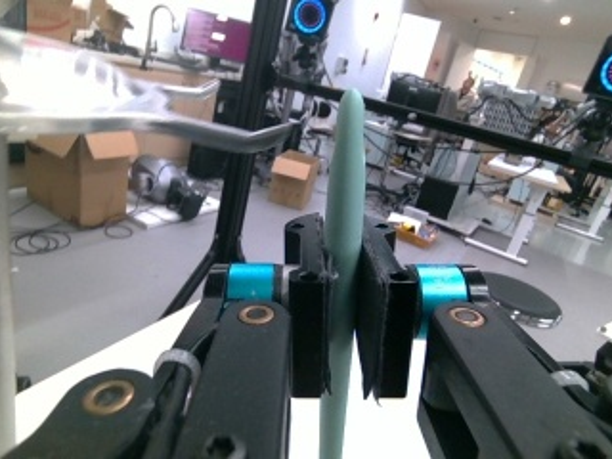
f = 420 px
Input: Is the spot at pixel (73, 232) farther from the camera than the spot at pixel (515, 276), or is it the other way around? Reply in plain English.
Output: That's the spot at pixel (515, 276).
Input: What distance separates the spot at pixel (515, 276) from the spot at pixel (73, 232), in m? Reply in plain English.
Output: The distance is about 2.81 m.
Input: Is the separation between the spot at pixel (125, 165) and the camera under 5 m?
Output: Yes.
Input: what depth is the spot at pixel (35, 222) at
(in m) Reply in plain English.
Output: Around 2.08 m.
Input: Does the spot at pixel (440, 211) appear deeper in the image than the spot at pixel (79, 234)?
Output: Yes.
